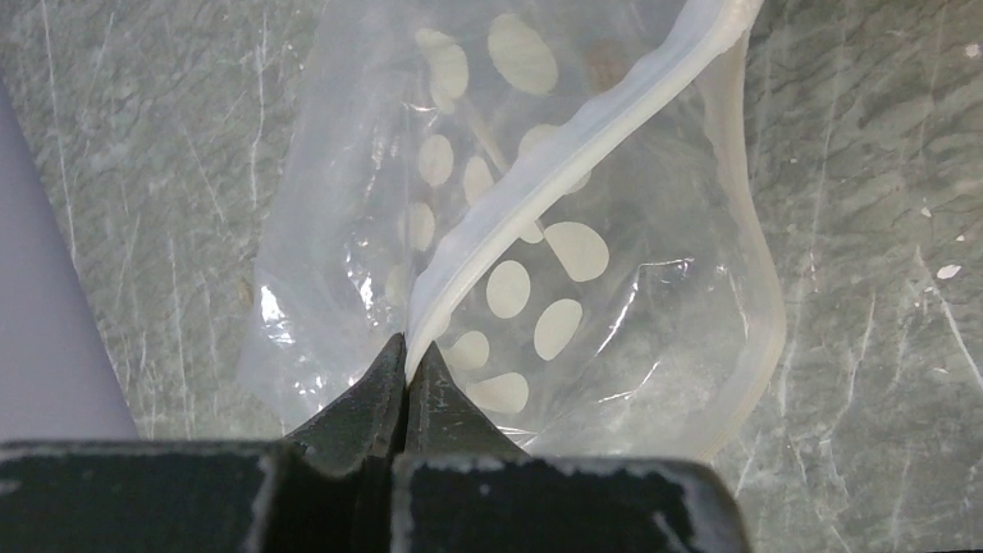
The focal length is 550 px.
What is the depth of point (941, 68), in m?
0.24
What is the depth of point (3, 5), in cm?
48.0
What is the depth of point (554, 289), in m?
0.34
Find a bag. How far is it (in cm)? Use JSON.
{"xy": [558, 92], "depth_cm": 30.9}
